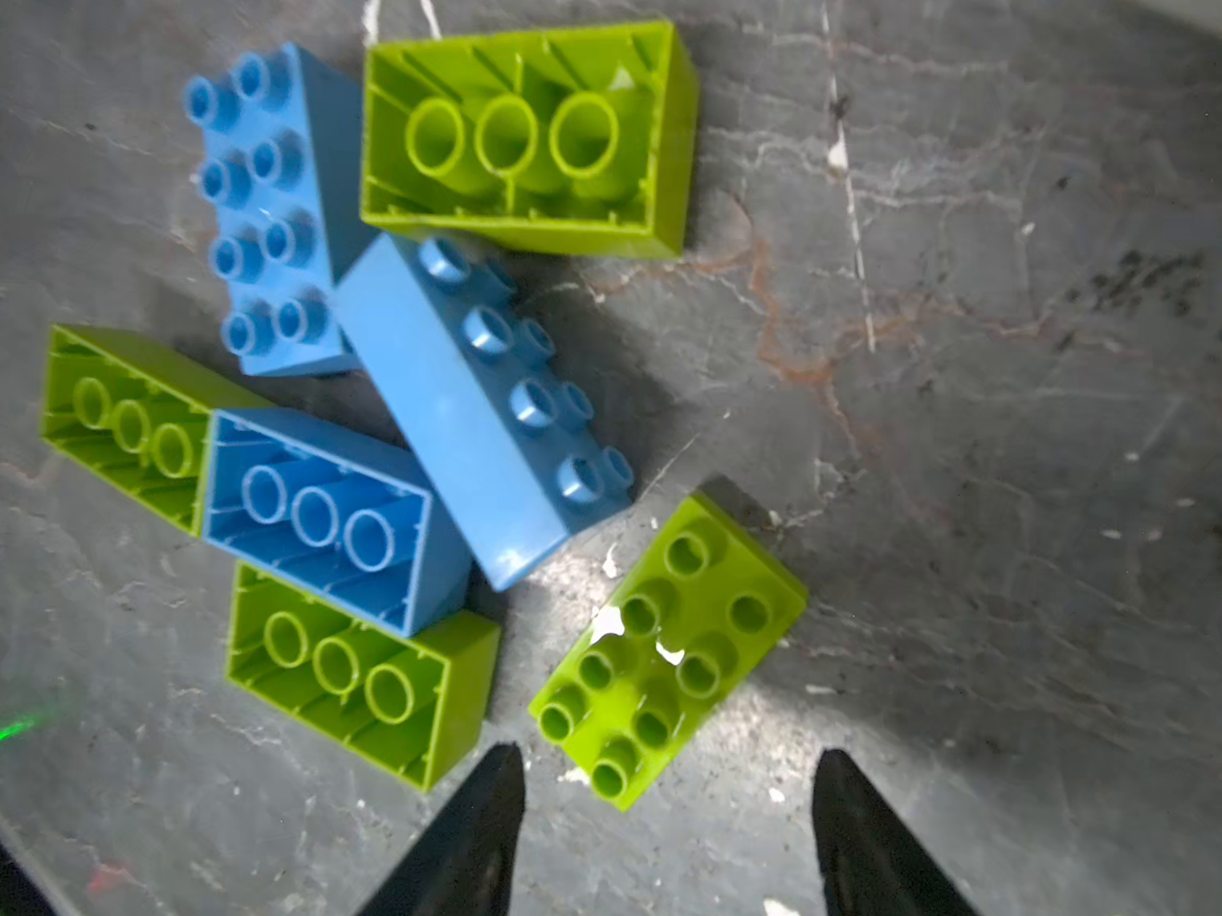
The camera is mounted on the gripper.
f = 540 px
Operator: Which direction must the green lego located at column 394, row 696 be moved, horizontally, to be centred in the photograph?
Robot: right
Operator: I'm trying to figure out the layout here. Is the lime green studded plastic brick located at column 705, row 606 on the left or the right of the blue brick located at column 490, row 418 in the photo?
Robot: right
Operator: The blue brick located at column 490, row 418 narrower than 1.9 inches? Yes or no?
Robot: yes
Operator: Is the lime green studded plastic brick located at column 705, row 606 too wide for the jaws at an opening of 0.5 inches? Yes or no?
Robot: yes
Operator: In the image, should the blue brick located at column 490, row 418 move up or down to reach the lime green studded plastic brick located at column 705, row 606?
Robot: down
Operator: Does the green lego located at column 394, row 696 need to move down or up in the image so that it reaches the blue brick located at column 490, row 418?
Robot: up
